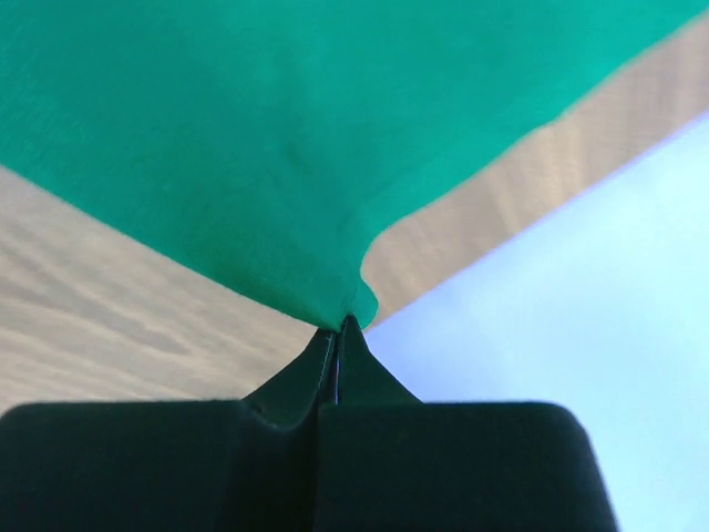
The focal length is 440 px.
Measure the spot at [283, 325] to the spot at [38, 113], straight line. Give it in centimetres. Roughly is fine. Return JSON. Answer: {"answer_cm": 12}
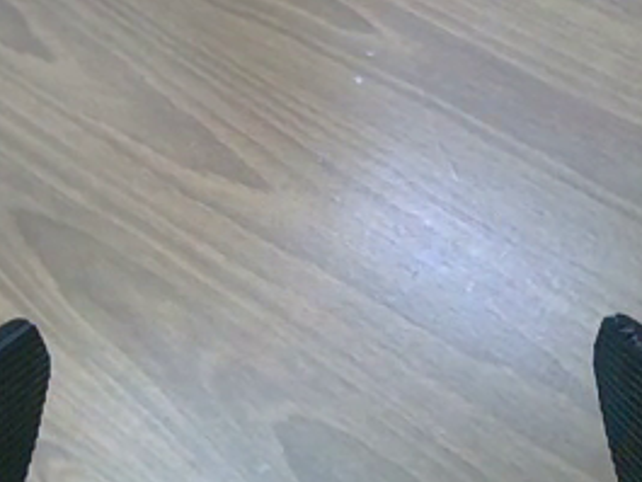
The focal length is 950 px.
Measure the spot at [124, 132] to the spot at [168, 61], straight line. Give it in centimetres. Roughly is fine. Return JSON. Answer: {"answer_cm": 3}
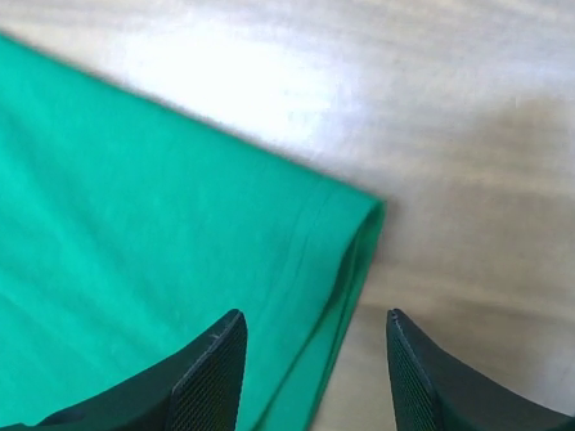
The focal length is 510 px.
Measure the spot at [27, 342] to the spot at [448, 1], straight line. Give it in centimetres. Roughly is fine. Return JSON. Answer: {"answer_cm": 22}
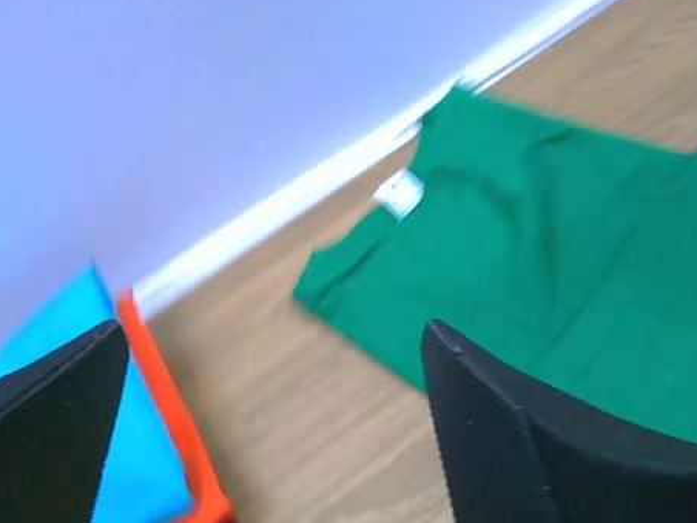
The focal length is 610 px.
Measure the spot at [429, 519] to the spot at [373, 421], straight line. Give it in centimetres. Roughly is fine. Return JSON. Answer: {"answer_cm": 7}
